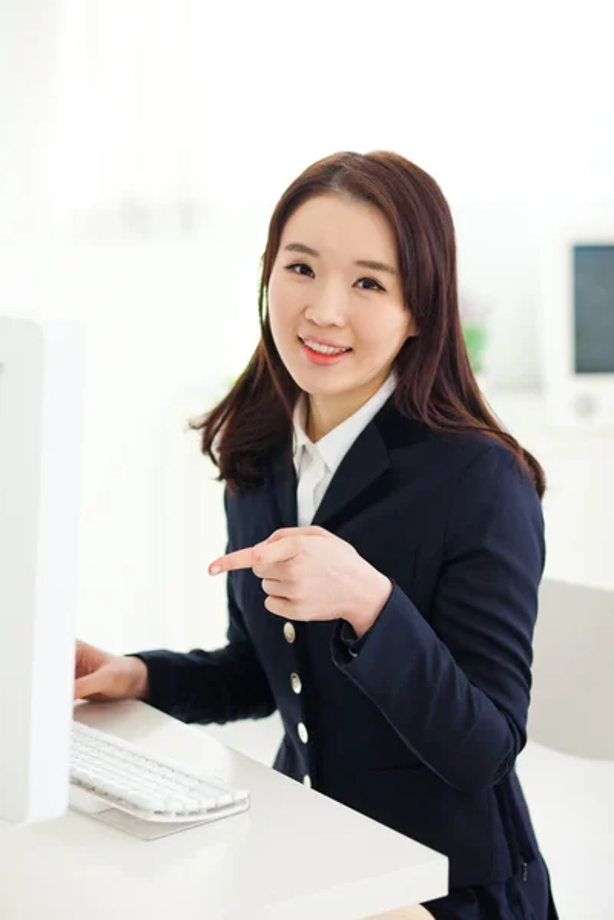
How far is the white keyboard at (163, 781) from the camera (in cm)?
149.8
